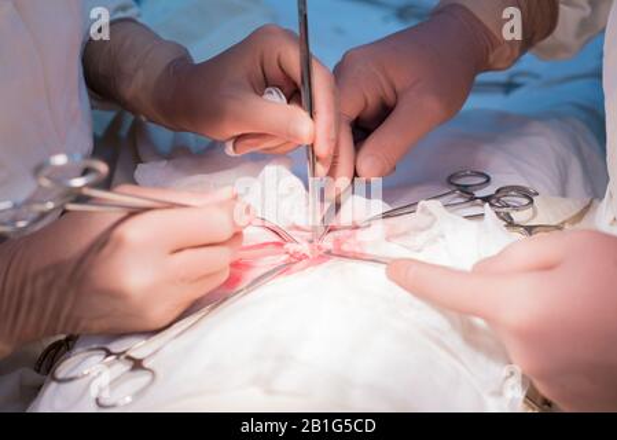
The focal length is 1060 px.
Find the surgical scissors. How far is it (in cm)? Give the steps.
Location: (139, 355)
Edges: (57, 382), (296, 261)
Apparent size = sqrt((296 - 57)**2 + (382 - 261)**2) = 268 px
Real size ~ 18.0 cm
Depth = focal length * real size / apparent size = 1060 * 18.0 / 268 = 71.2 cm
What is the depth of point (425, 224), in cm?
80.8
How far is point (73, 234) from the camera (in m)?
0.74
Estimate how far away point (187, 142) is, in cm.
97.0
